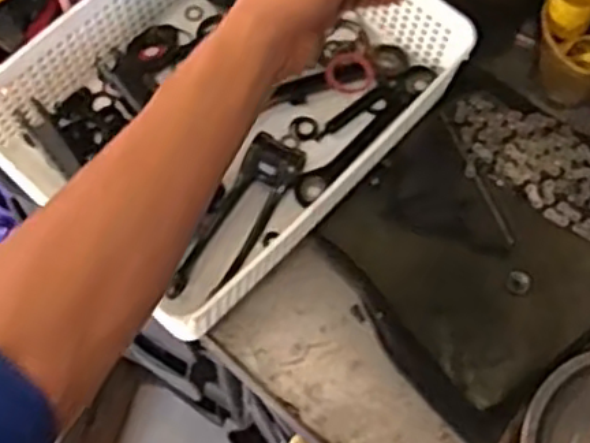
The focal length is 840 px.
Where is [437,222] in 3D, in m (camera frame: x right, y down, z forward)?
(0.115, 0.000, 0.692)

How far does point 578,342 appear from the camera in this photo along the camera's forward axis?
669mm

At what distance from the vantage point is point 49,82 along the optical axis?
2.189 feet

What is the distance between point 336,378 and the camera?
0.655 metres

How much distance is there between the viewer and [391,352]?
662 mm

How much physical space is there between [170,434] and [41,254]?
1.078 metres

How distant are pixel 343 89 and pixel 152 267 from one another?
12.35 inches

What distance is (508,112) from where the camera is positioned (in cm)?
72.4

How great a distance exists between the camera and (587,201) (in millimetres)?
702

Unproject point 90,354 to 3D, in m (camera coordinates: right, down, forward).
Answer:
(-0.103, 0.066, 0.425)

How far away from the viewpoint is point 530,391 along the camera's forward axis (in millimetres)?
647

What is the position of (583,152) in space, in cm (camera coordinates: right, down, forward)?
(23.8, -5.8, 70.6)

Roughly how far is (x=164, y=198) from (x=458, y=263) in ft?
1.038

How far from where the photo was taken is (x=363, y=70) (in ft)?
2.325

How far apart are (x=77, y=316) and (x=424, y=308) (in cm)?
33.0

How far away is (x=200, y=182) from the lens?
46.0 cm

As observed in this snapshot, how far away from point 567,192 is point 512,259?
0.076m

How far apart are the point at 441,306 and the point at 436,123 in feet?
0.500
